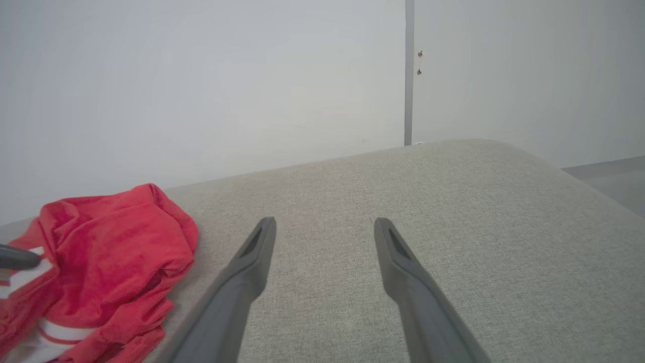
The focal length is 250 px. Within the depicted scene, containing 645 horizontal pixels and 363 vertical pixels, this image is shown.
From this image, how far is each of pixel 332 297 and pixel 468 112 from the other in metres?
0.656

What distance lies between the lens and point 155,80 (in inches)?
19.88

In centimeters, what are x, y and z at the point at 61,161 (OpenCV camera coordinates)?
(-61.9, -4.5, 56.9)

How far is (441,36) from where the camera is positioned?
1.854ft

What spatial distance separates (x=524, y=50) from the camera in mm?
596

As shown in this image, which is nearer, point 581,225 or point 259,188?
point 581,225

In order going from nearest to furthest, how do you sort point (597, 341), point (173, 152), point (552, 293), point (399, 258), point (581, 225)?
point (399, 258), point (597, 341), point (552, 293), point (581, 225), point (173, 152)

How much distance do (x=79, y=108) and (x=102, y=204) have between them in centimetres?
47.2

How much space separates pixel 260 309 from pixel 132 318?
9.1 cm

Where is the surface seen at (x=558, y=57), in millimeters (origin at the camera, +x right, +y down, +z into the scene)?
(599, -313, 611)

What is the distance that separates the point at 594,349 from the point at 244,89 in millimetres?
590

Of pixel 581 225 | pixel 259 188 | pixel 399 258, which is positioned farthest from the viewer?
pixel 259 188

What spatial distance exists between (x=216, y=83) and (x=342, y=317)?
1.666ft

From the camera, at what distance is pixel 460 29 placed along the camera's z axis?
0.561m

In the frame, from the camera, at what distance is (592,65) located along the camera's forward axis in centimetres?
62.8

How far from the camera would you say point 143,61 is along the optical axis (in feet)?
1.594

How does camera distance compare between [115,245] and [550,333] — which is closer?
[550,333]

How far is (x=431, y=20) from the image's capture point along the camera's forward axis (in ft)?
1.789

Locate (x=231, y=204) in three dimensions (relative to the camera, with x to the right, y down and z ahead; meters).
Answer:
(-0.122, 0.032, 0.336)

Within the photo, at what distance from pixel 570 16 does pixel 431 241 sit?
0.754m

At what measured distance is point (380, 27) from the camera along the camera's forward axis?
494 mm

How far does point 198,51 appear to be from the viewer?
0.487m

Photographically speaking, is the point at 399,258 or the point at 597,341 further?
the point at 597,341
